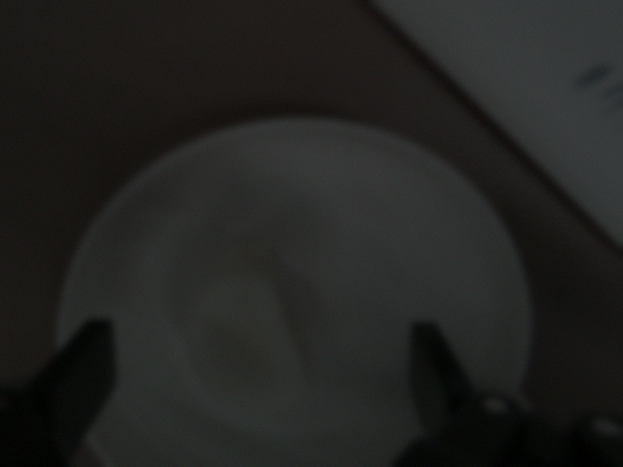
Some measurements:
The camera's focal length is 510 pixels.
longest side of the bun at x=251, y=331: 61 mm.
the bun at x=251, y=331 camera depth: 204 mm.
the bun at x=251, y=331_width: 42 mm.
